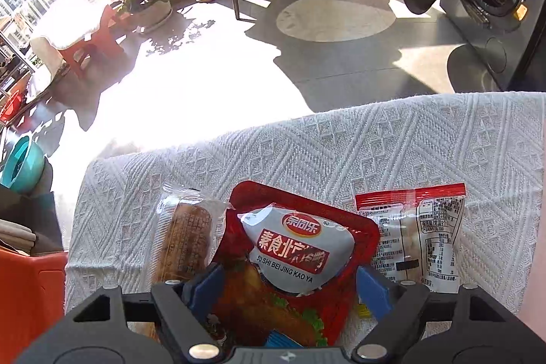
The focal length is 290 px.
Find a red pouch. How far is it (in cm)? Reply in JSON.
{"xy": [290, 254], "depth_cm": 13.4}
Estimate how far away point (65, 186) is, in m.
1.081
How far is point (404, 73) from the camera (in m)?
0.901
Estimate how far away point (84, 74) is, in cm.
147.0
